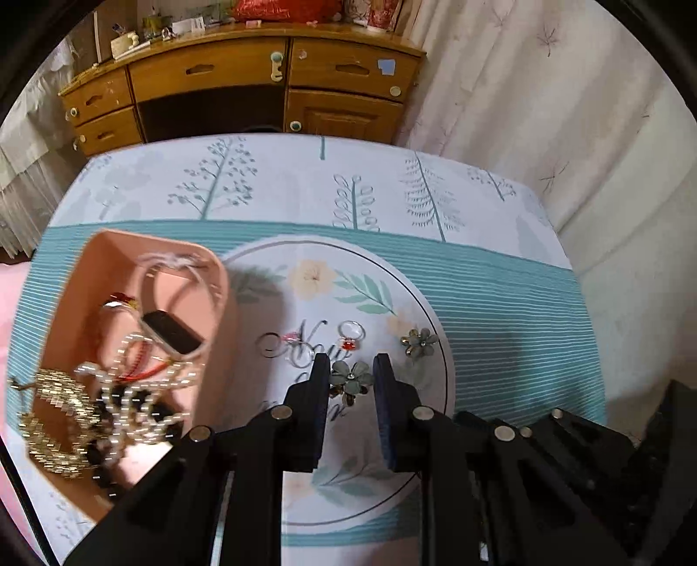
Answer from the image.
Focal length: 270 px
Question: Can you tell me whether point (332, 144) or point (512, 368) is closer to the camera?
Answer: point (512, 368)

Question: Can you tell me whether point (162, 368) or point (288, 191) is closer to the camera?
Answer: point (162, 368)

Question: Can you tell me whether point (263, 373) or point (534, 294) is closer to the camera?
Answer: point (263, 373)

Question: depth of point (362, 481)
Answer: roughly 0.133 m

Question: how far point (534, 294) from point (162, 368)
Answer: roughly 0.322 m

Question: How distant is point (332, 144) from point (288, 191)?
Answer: roughly 0.093 m

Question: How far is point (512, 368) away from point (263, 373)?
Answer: roughly 0.188 m

